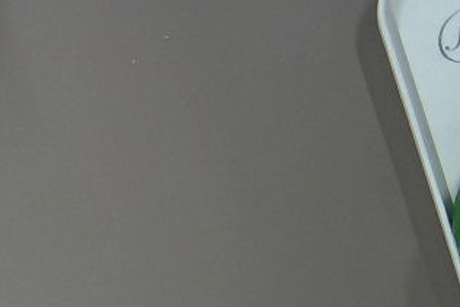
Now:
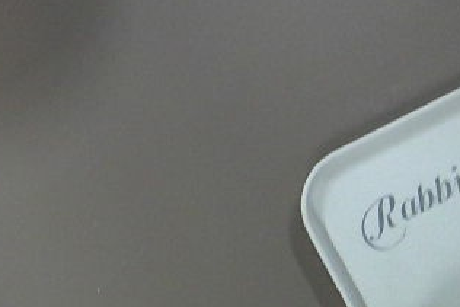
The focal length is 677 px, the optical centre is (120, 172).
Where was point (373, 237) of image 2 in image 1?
[449, 47]
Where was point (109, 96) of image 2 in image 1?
out of view
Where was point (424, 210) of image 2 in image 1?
out of view
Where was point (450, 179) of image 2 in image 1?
out of view
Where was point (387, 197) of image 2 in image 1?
out of view
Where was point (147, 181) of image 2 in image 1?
out of view
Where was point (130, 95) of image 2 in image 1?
out of view
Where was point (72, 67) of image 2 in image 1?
out of view
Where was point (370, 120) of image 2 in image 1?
out of view
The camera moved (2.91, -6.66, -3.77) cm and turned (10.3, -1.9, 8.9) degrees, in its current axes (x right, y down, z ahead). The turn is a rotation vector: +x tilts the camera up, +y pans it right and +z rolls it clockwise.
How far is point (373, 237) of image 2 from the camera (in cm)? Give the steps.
Match in image 1: (449, 47)
Lens distortion: small
Without the rotation = (449, 47) rotated by (-10.3, 1.9, -8.9) degrees = (455, 118)
Disparity in y = 118 - 237 = -119 px
Pixels from centre = 118 - 172 = -54 px
Depth = (focal length * move down - pixels from centre * move ahead) / disparity = (677 * (-6.66) - (-54) * (-3.77)) / (-119) = (-4508.82 - 203.58) / (-119) = -4712.4 / (-119) = 39.6 cm
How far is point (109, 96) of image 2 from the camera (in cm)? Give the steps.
Match in image 1: out of view, so can't triangulate
Depth ≈ 43.0 cm
